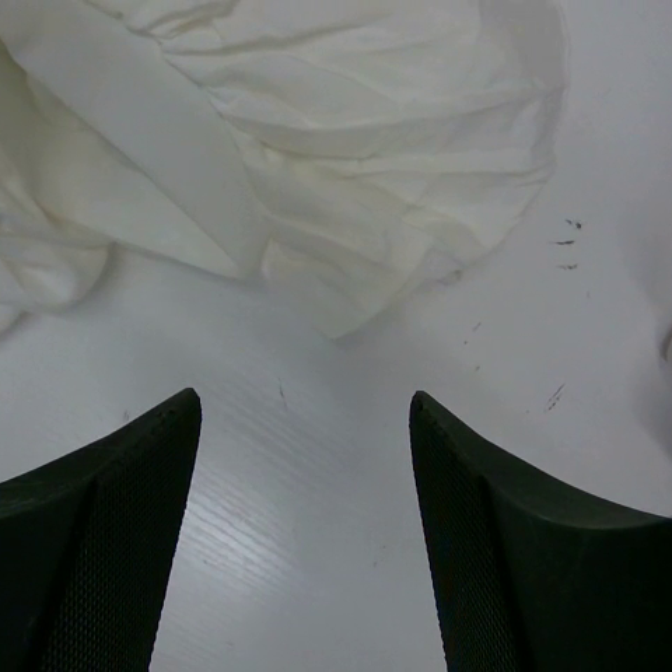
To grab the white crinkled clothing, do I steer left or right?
right

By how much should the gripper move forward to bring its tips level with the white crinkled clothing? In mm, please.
around 95 mm

